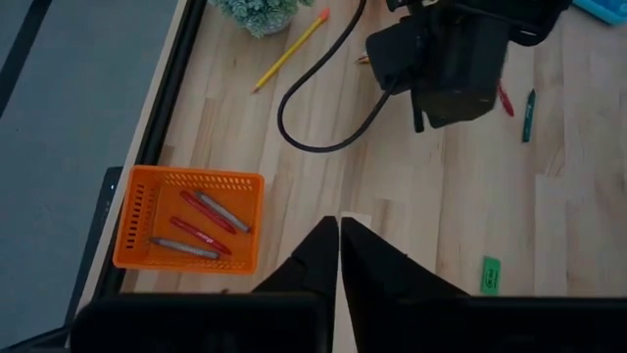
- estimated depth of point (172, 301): 0.035 m.
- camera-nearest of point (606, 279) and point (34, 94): Point (606, 279).
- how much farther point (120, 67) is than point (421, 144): 0.861 m.
